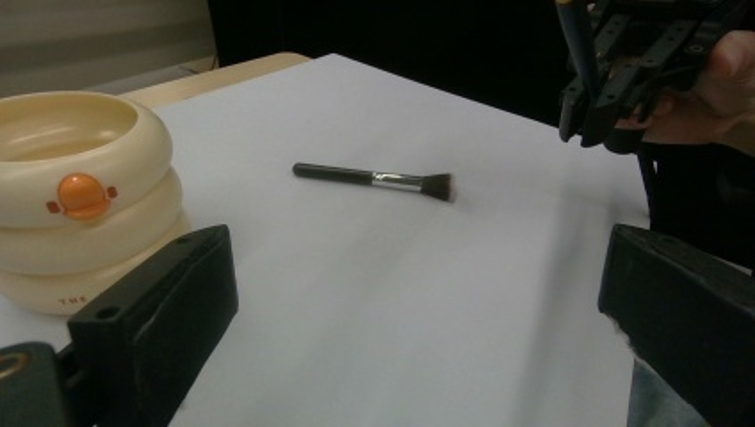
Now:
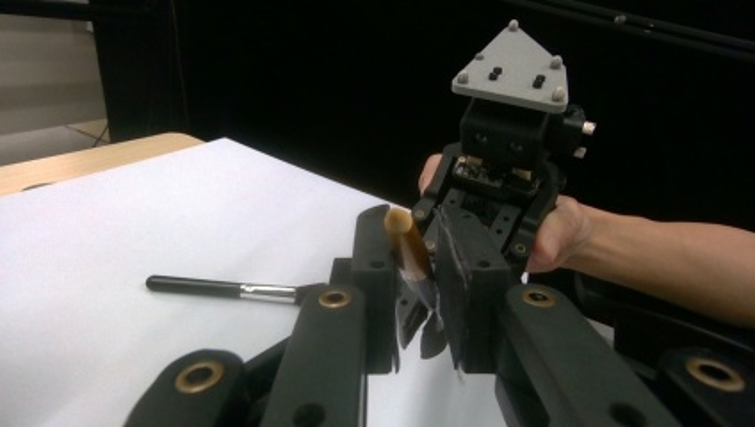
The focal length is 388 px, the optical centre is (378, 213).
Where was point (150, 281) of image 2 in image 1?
[296, 168]
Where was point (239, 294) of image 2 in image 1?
[371, 181]
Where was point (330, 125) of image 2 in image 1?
[425, 43]
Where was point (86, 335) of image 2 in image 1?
[255, 207]
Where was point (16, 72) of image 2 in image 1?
[141, 15]
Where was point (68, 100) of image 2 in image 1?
[181, 39]
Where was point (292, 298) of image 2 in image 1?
[419, 186]
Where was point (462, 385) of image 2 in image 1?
[590, 267]
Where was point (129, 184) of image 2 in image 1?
[260, 93]
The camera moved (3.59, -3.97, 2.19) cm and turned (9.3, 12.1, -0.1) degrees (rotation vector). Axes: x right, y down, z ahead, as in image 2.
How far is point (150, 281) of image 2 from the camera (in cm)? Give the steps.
In image 1: (296, 168)
Lens distortion: small
Corrected for the turn = (296, 168) rotated by (-9.3, -12.1, 0.1) degrees = (206, 230)
Parallax in x = 206 - 150 = 56 px
Pixels from centre = 206 - 378 = -172 px
Depth = (focal length * move right - pixels from centre * move ahead) / parallax = (388 * 3.59 - (-172) * 2.19) / 56 = (1392.92 - (-376.68)) / 56 = 1769.6 / 56 = 31.6 cm
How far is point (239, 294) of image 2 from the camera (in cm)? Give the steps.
In image 1: (371, 181)
Lens distortion: small
Corrected for the turn = (371, 181) rotated by (-9.3, -12.1, 0.1) degrees = (287, 244)
Parallax in y = 244 - 294 = -50 px
Pixels from centre = 244 - 213 = 31 px
Depth = (focal length * move down - pixels from centre * move ahead) / parallax = (388 * (-3.97) - 31 * 2.19) / (-50) = (-1540.36 - 67.89) / (-50) = -1608.25 / (-50) = 32.2 cm
